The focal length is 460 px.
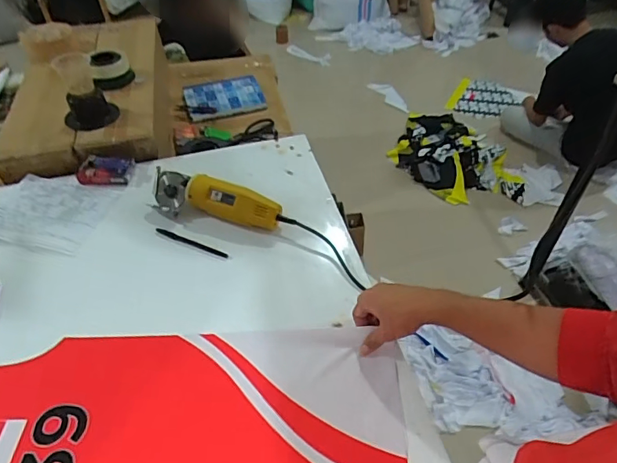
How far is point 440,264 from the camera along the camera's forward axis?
1.793m

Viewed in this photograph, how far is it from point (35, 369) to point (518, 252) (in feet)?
5.224

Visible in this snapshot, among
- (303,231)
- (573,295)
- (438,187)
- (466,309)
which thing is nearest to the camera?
(466,309)

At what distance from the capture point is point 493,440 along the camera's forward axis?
0.513 meters

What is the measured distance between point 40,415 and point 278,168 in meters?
0.562

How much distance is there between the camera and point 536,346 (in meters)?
0.498

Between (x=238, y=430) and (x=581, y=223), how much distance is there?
5.490 ft

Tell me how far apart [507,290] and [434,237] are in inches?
13.52

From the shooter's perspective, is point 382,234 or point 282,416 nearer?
point 282,416

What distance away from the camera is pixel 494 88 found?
227.0 centimetres

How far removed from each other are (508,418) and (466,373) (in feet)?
0.541

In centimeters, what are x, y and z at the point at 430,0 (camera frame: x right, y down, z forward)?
(67.1, -126.1, 251.8)

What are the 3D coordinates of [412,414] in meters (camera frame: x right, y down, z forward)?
(0.133, 0.233, 0.585)

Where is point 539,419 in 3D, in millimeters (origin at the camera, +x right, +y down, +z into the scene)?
(673, 545, 1314)

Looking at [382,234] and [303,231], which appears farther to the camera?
[382,234]

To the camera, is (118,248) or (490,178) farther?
(490,178)

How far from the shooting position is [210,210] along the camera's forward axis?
0.839 metres

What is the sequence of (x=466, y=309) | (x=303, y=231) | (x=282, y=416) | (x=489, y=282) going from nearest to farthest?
1. (x=466, y=309)
2. (x=282, y=416)
3. (x=303, y=231)
4. (x=489, y=282)

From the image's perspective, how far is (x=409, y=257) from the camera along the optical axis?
1.780 m

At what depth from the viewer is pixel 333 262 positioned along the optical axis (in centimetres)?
75.8

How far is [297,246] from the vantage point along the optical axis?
2.552 ft

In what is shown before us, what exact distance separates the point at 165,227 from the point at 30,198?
0.947 feet

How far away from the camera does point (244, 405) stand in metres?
0.608
